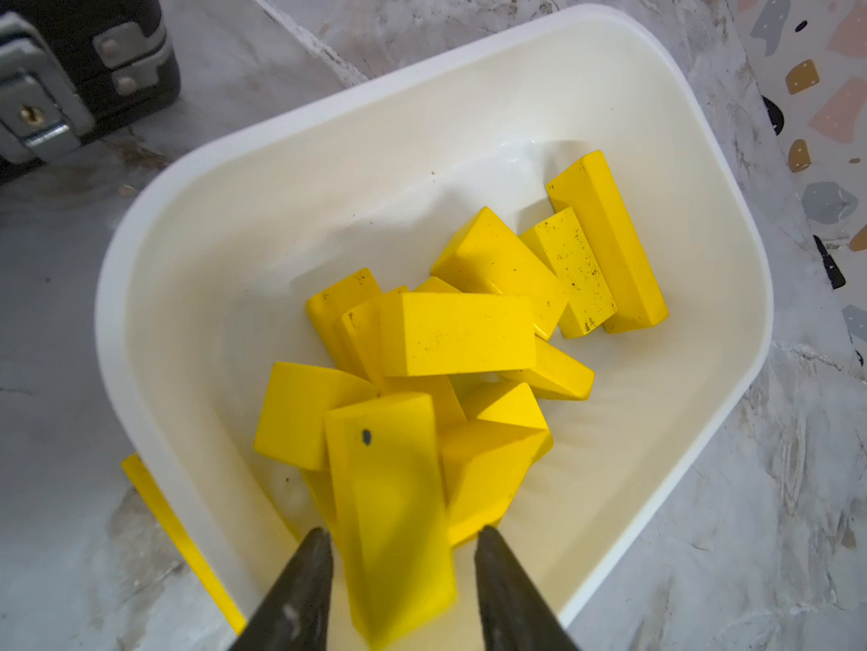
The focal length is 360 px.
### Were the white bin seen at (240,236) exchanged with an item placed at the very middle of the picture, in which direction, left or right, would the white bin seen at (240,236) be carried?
right

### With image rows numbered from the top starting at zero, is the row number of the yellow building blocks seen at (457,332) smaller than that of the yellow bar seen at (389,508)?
yes

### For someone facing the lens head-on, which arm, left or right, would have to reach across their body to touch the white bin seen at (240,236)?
left

